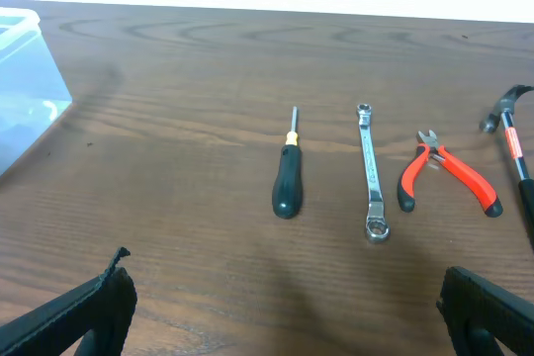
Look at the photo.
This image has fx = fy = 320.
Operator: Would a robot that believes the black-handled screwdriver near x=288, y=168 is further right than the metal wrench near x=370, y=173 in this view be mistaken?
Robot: yes
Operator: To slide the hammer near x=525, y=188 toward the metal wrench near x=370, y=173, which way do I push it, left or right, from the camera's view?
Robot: left
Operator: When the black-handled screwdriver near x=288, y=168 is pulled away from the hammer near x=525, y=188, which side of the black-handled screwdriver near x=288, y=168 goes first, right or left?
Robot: left
